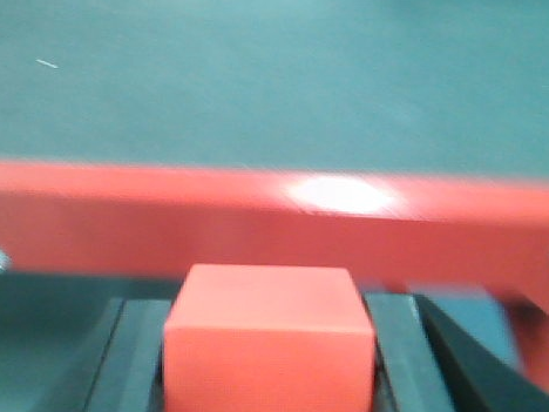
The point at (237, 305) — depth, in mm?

97

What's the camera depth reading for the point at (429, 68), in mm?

620

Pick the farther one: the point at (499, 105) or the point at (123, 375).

point at (499, 105)

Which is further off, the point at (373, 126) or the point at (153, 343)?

point at (373, 126)

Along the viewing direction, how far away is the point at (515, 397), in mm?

79

